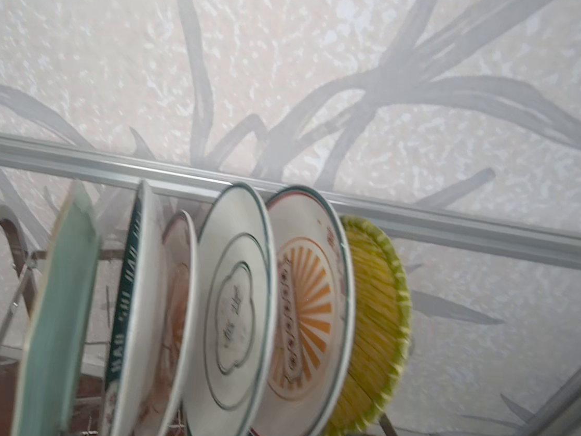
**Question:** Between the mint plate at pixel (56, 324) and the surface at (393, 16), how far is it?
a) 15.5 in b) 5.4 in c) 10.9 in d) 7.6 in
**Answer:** a

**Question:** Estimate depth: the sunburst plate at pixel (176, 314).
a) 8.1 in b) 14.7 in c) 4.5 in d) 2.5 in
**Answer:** a

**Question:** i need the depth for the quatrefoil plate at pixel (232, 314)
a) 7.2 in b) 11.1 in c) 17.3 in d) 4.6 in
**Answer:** b

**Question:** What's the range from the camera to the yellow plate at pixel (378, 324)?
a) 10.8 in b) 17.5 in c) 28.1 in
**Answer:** a

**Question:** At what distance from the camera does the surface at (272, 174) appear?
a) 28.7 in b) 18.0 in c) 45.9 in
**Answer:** b

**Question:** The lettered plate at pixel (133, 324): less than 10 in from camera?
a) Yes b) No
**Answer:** a

